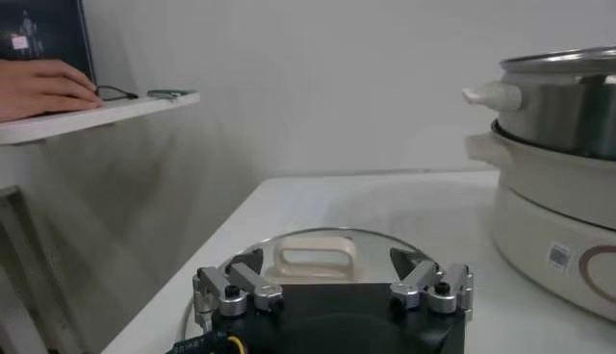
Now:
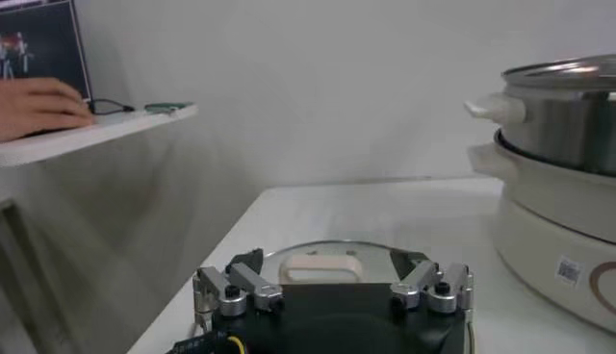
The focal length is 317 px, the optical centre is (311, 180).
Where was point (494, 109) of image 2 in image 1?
[490, 95]
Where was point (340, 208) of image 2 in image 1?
[338, 197]
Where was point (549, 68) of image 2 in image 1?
[549, 58]
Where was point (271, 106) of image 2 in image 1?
[273, 95]
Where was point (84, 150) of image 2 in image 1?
[87, 137]
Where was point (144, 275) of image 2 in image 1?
[145, 262]
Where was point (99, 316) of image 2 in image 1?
[100, 301]
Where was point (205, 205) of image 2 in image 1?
[206, 193]
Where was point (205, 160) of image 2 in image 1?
[206, 148]
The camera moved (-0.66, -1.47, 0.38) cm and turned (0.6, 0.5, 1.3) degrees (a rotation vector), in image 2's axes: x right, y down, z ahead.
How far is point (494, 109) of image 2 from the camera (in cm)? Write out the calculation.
In image 1: (490, 95)
Lens distortion: small
Without the rotation = (490, 95) rotated by (-0.6, -0.5, -1.3) degrees = (484, 95)
Parallax in y = 95 - 109 = -14 px
Pixels from centre = 95 - 180 = -85 px
Depth = (focal length · move down - pixels from centre · move ahead) / parallax = (317 · (-1.47) - (-85) · 0.38) / (-14) = (-465.99 - (-32.3)) / (-14) = -433.69 / (-14) = 31.0 cm
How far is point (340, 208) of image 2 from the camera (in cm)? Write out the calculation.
In image 1: (338, 197)
Lens distortion: small
Without the rotation = (338, 197) rotated by (-0.6, -0.5, -1.3) degrees = (336, 200)
Parallax in y = 200 - 208 = -8 px, too small to triangulate
Depth by eye ≈ 57.8 cm
